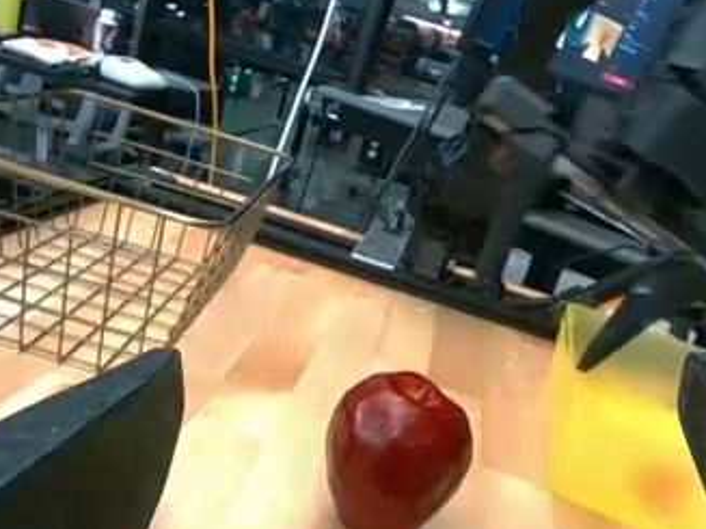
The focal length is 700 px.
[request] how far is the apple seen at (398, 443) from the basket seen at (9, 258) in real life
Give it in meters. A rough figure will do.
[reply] I'd say 0.38 meters.
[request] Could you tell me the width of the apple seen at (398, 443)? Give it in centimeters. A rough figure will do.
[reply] I'd say 8 centimeters.
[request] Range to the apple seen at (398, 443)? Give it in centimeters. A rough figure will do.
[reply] Its depth is about 34 centimeters.
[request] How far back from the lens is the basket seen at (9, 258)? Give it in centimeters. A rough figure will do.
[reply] Looks like 55 centimeters.
